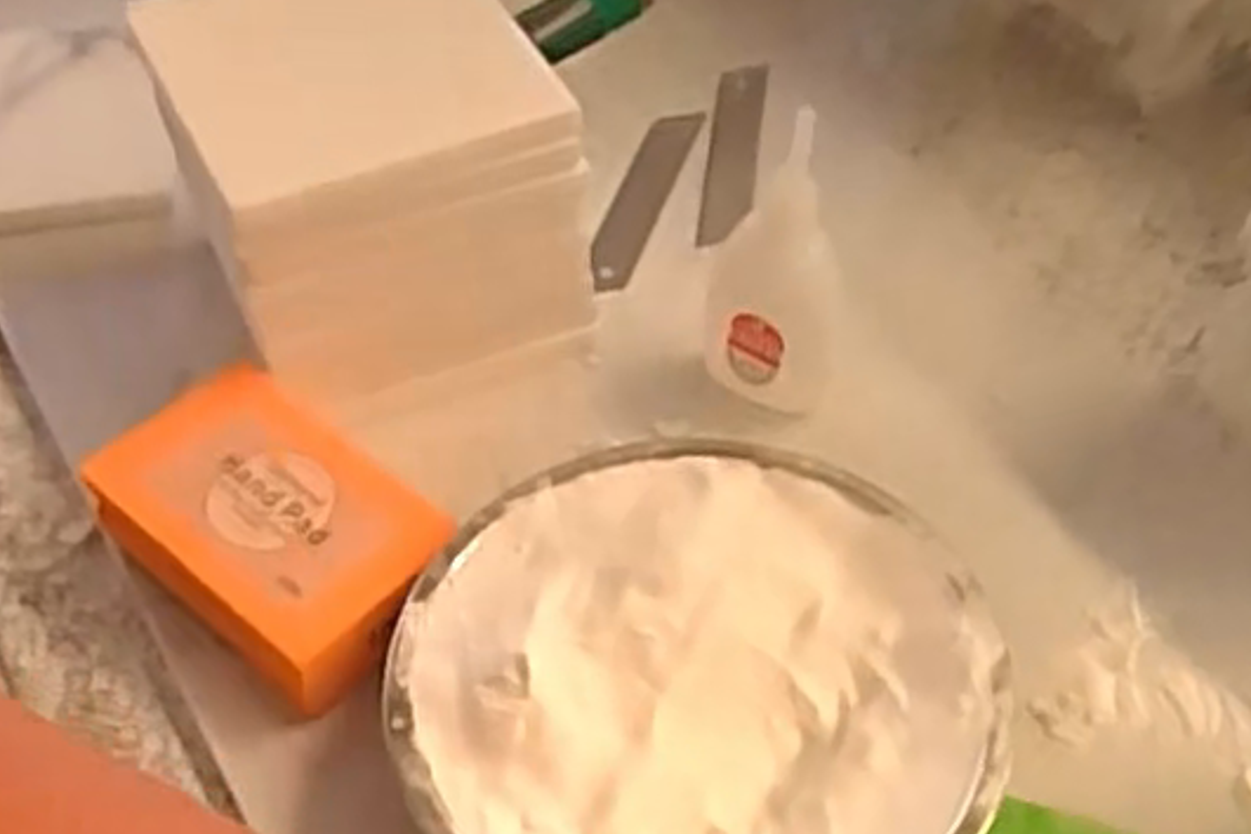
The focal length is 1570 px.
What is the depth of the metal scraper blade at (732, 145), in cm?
57.3
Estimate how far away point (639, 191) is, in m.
0.55
